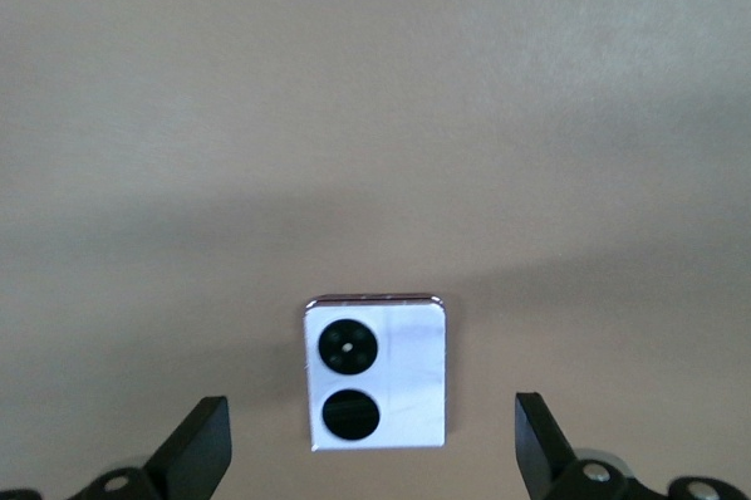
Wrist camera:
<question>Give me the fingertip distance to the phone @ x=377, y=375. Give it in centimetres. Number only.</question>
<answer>8.7</answer>
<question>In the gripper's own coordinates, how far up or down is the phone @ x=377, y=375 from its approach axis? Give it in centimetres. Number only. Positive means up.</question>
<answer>-2.7</answer>
